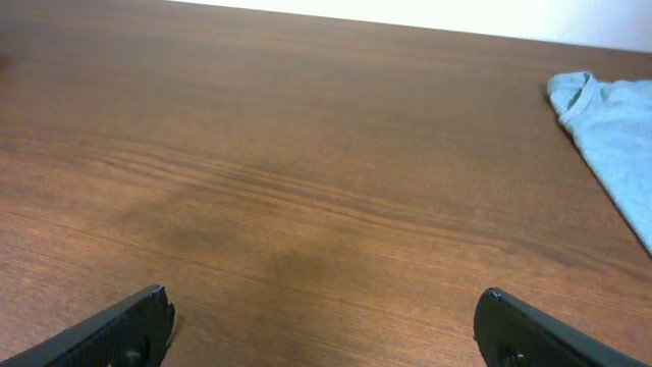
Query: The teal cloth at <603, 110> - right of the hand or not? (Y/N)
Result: Y
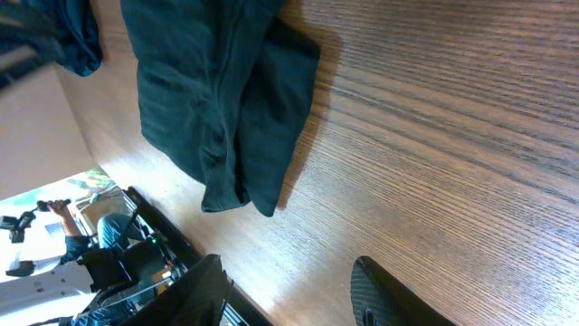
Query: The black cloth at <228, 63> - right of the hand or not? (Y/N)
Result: N
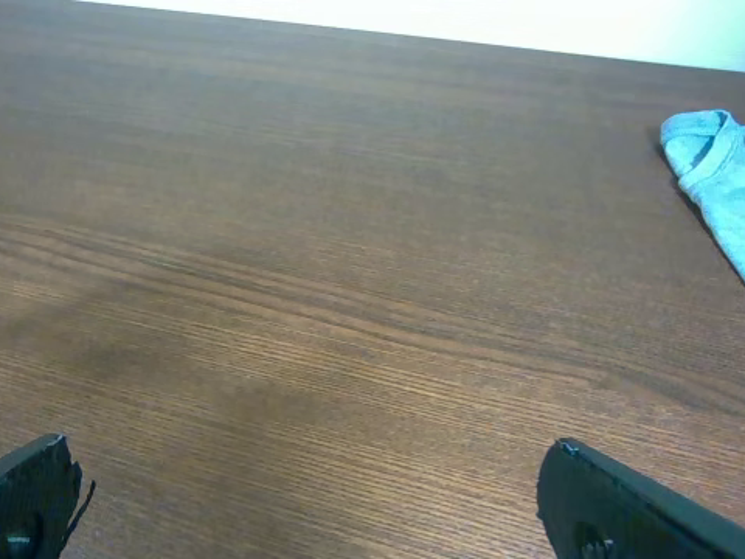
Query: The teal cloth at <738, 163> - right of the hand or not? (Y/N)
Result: Y
